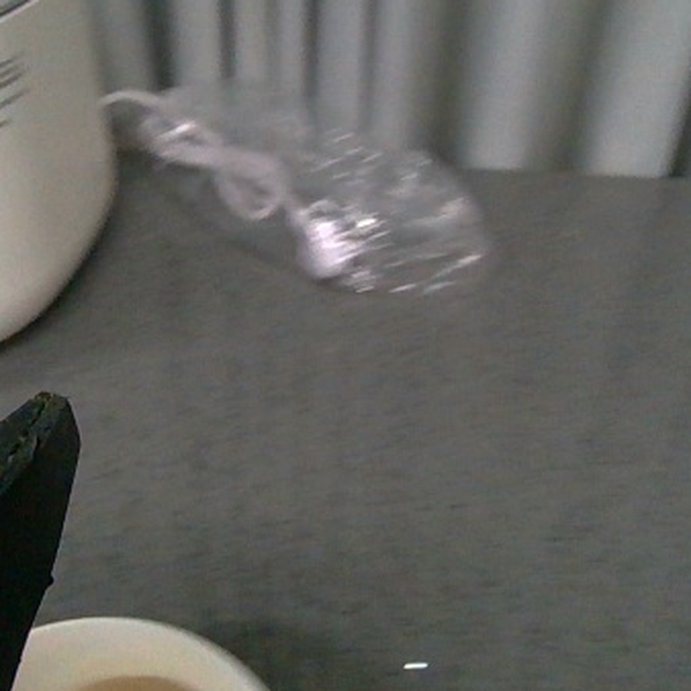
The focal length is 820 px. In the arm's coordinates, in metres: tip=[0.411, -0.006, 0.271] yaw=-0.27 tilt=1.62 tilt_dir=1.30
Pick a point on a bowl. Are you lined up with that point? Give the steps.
Bowl: at (133, 659)
Where the gripper would land if it went straight down: below the image
Error right in the image ≈ -0.061 m
Error up in the image ≈ 0.068 m
Image right, in the arm's axes = (cos(yaw), sin(yaw)) = (cos(-0.27), sin(-0.27)) = (0.964, -0.267)
Image up, in the arm's axes = (-sin(yaw), cos(yaw)) = (0.267, 0.964)
Move = error right × image right + error up × image up = -0.061 × (0.964, -0.267) + 0.068 × (0.267, 0.964) = (-0.041, 0.082) m
New position = tip + move = (0.411, -0.006) + (-0.041, 0.082) = (0.370, 0.076) m
Length of the move = √((-0.041)² + 0.082²) = 0.092 m
Lined up (within 0.02 m)? 0.092 ≥ 0.02, so no
